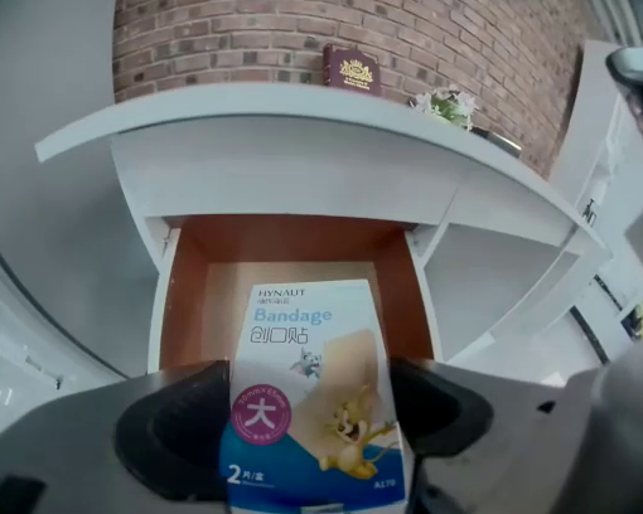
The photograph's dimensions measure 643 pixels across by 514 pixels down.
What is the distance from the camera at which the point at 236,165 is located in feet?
0.388

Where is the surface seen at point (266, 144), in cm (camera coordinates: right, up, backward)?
(-3.5, 7.4, -11.1)

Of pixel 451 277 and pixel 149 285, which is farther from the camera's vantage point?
pixel 451 277

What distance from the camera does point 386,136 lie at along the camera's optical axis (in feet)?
0.383

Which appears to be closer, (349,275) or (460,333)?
(349,275)

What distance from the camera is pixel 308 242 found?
10.01 inches

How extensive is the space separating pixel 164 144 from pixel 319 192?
0.117m

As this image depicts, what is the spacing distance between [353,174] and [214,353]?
272mm

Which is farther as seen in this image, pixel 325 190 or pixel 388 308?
pixel 388 308

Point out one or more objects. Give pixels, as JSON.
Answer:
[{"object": "white table", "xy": [281, 112]}]

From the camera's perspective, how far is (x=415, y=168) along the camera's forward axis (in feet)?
0.456

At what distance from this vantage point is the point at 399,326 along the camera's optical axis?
244 millimetres

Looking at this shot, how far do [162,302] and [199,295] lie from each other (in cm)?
8.6

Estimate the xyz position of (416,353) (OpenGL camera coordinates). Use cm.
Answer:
(11.8, -11.7, -20.4)

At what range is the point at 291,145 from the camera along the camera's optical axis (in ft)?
0.376

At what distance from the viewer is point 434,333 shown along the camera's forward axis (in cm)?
18.9

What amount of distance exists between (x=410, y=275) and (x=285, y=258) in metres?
0.178

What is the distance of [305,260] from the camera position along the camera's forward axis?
0.296 m
